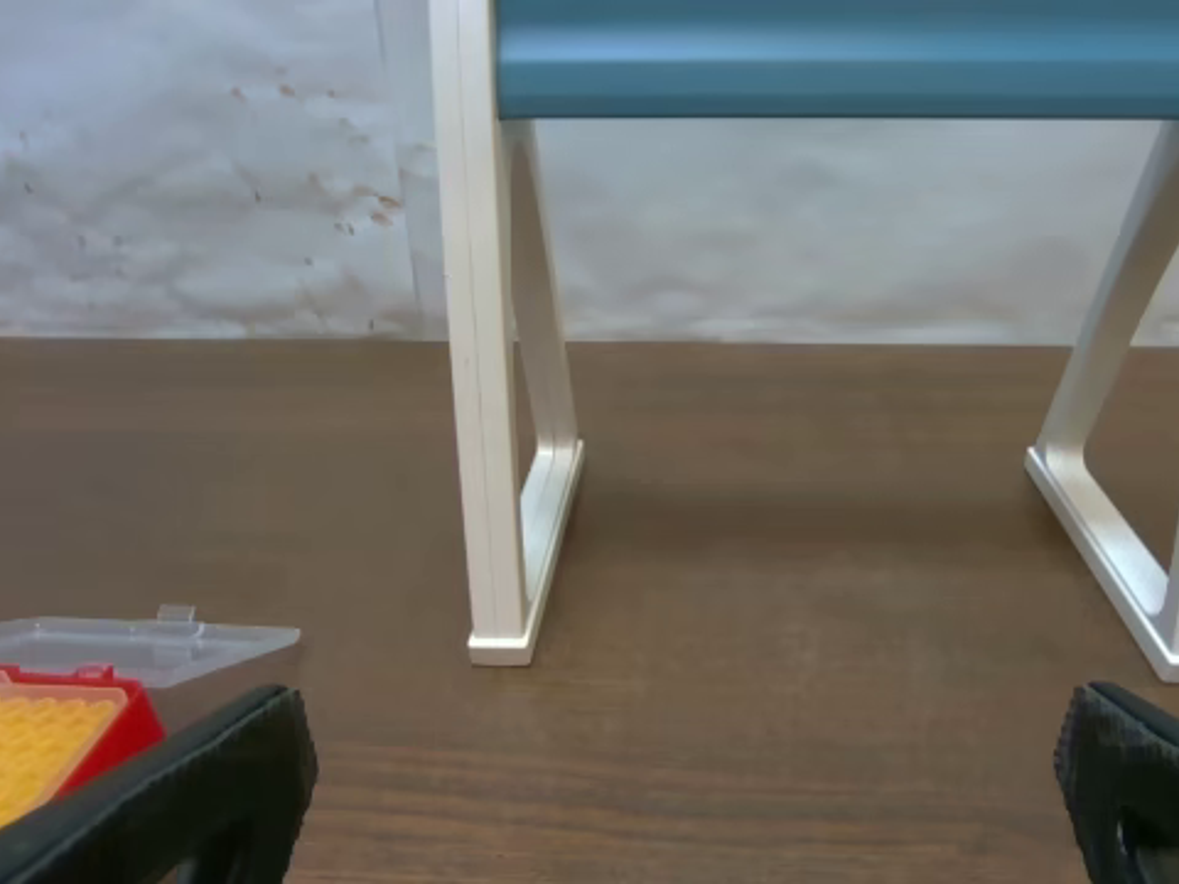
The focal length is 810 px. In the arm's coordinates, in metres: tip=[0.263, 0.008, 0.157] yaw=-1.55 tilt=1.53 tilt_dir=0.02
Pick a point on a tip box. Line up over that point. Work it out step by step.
Tip box: at (3, 732)
Going straight down, the gripper lands: below the image
Offset right in the image ≈ -0.201 m
Offset up in the image ≈ 0.084 m
Image right, in the arm's axes = (cos(yaw), sin(yaw)) = (cos(-1.55), sin(-1.55)) = (0.021, -1.000)
Image up, in the arm's axes = (-sin(yaw), cos(yaw)) = (1.000, 0.021)
Move = offset right × image right + offset up × image up = -0.201 × (0.021, -1.000) + 0.084 × (1.000, 0.021) = (0.080, 0.203) m
Goal = tip + move = (0.263, 0.008) + (0.080, 0.203) = (0.343, 0.211) m
Distance to move = √(0.080² + 0.203²) = 0.218 m
Lined up before moving (within 0.02 m)? 0.218 ≥ 0.02, so no
